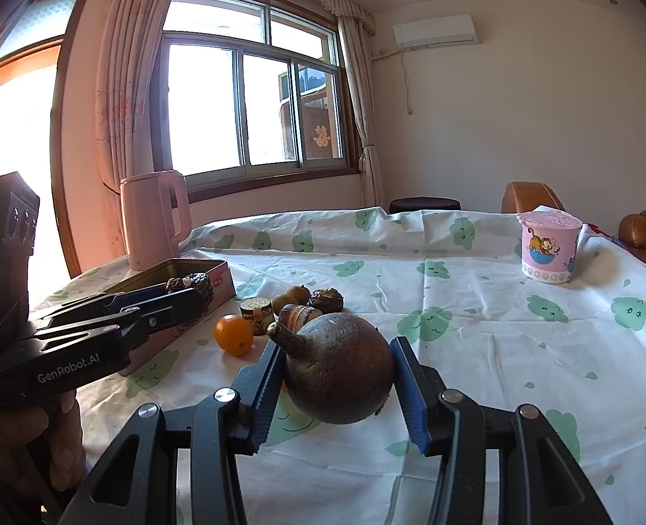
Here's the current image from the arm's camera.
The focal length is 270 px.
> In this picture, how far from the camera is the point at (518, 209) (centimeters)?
102.1
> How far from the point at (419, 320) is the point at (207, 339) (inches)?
8.3
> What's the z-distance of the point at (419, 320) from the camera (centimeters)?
24.2
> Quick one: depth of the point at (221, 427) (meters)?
0.061
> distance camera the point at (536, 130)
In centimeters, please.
155.2
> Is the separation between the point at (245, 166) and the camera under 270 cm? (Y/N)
Y
